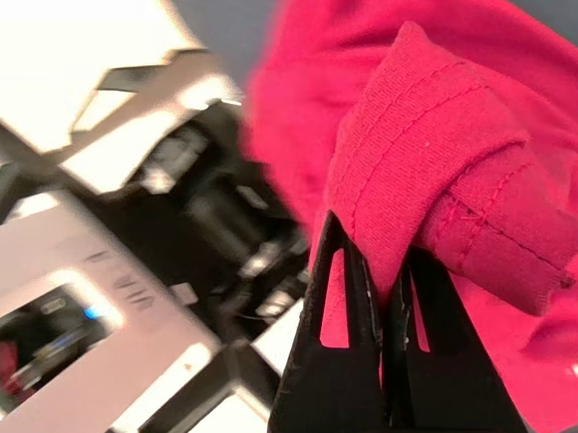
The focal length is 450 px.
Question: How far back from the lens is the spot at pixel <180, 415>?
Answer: 39.9 centimetres.

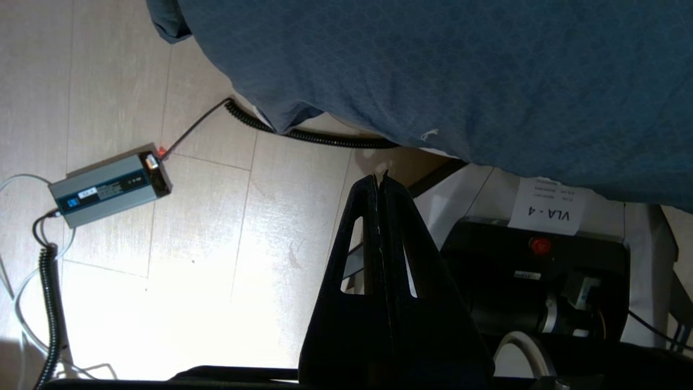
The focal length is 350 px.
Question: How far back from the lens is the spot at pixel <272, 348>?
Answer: 87.7 centimetres.

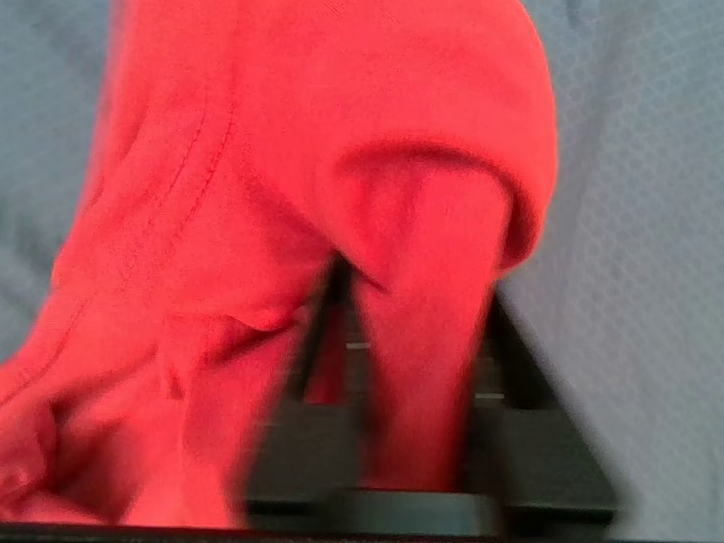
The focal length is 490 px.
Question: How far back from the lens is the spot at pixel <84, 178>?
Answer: 20.2 centimetres.

